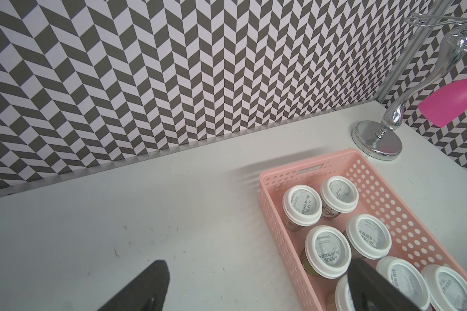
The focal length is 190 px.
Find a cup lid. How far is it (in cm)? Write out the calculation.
Pixel: (328, 254)
Edges: (309, 262), (346, 239)
Size in pixels = sqrt((346 - 309)**2 + (262 - 239)**2) = 44 px
Actual size ~ 7.2 cm
Depth = focal length * actual size / size in pixels = 190 * 7.2 / 44 = 31.1 cm
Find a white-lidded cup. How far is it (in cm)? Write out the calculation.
Pixel: (340, 195)
Edges: (337, 175), (341, 213)
Size in pixels = sqrt((341 - 337)**2 + (213 - 175)**2) = 38 px
Actual size ~ 7.1 cm
Depth = focal length * actual size / size in pixels = 190 * 7.1 / 38 = 35.5 cm
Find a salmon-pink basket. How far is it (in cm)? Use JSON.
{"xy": [416, 246], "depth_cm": 35.4}
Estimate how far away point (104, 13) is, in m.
0.273
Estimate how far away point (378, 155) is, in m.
0.548
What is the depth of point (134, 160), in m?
0.452
